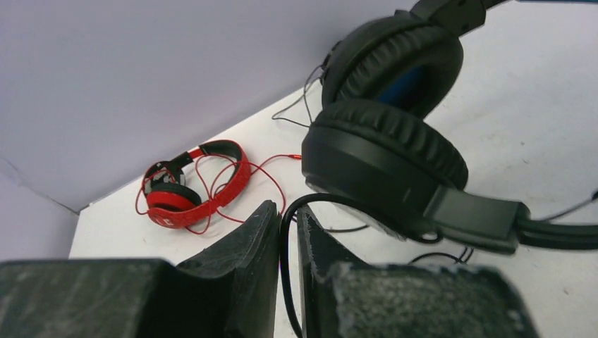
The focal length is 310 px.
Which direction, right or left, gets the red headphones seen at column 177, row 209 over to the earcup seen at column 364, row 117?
right

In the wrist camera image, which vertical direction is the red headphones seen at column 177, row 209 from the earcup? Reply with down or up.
down

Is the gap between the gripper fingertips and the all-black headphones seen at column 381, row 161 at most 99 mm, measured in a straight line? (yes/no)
yes

